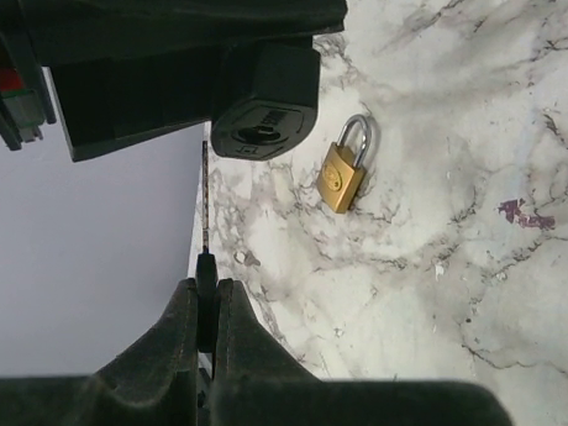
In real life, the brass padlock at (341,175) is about 5.9 centimetres long.
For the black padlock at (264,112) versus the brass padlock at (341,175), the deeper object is the brass padlock.
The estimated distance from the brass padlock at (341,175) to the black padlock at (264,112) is 17.1 centimetres.
